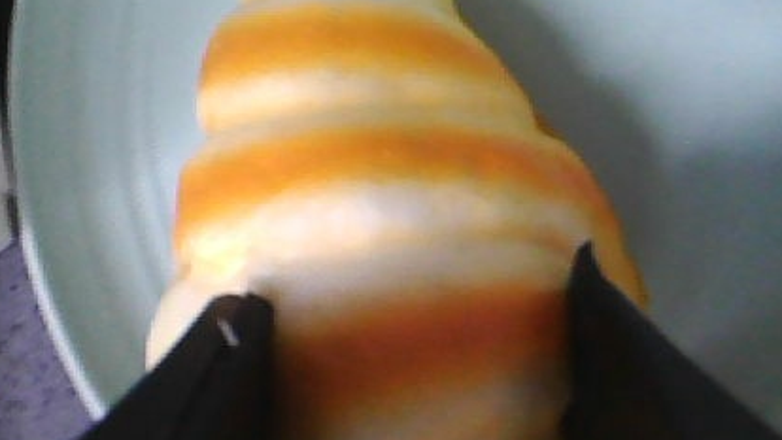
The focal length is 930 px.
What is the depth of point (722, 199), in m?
0.159
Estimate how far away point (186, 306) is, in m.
0.121
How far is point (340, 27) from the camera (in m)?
0.134
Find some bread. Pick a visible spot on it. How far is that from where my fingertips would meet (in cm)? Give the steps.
Where the fingertips would meet: pixel (420, 361), depth ~ 11.7 cm
Bread: pixel (378, 186), depth ~ 11.4 cm
Forward = object depth - fingertip depth = 11.4 - 11.7 = -0.3 cm
Right of the fingertips ~ -0.5 cm
Down from the fingertips ~ -2.2 cm
Total distance = sqrt(forward**2 + right**2 + down**2) = sqrt((-0.3)**2 + (-0.5)**2 + (-2.2)**2) = 2.3 cm
